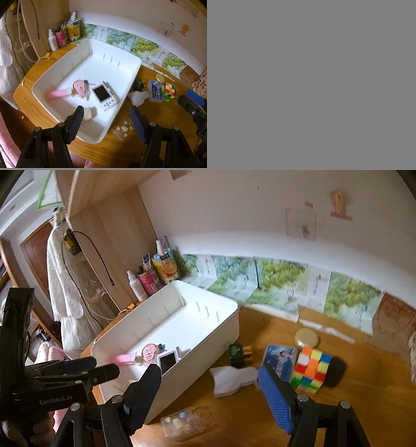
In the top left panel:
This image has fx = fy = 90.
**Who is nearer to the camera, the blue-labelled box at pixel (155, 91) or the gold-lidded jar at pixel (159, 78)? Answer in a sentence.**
I'd say the blue-labelled box.

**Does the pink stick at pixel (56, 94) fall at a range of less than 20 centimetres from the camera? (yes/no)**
No.

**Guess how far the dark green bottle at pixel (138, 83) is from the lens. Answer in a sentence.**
That's 29.2 centimetres.

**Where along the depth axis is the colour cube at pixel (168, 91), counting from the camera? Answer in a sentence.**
It's about 26.7 centimetres away.

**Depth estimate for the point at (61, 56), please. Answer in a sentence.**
It's roughly 39.6 centimetres from the lens.

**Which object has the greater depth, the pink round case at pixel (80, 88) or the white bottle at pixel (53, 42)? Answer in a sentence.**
That would be the white bottle.

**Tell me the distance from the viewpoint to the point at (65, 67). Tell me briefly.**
Roughly 30.3 centimetres from the viewpoint.

